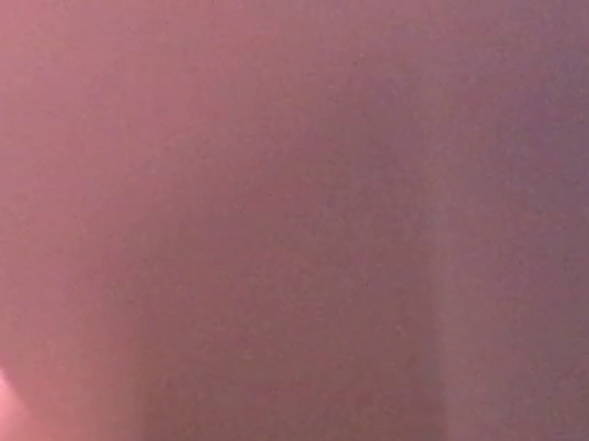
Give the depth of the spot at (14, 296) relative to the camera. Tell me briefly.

Maybe 9.6 cm.

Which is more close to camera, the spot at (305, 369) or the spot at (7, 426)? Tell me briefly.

The spot at (305, 369).

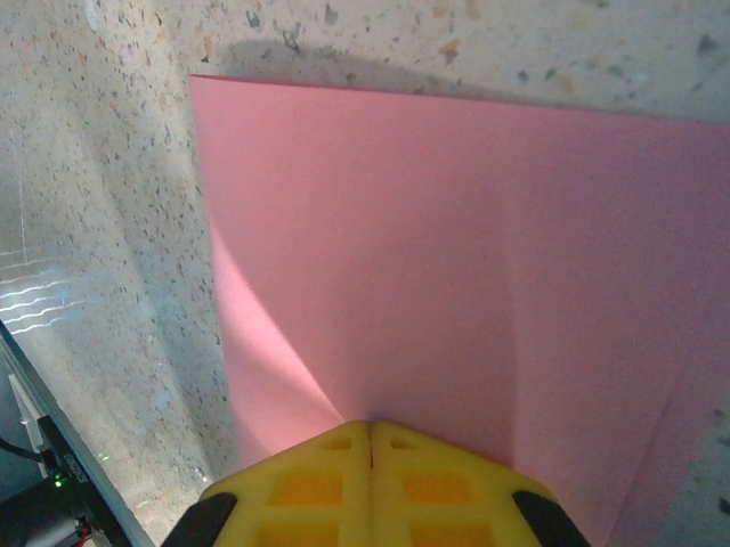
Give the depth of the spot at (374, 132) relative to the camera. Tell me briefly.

Maybe 7.1 cm.

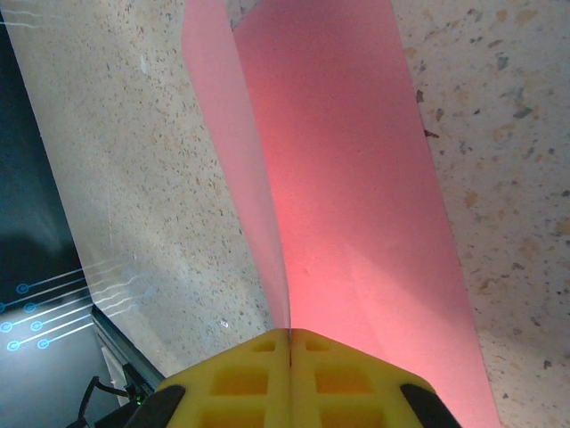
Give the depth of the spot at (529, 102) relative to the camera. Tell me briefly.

Maybe 7.3 cm.

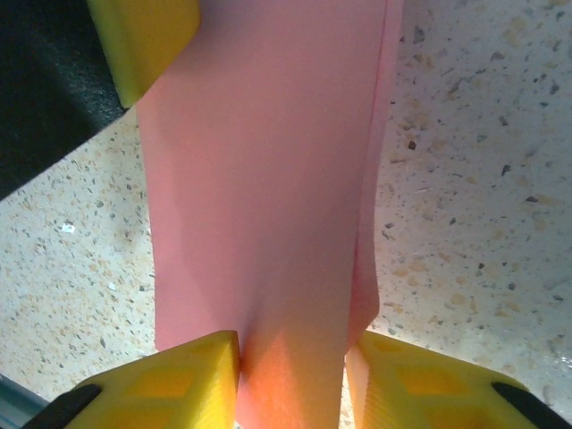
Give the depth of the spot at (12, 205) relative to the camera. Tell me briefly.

Maybe 17.7 cm.

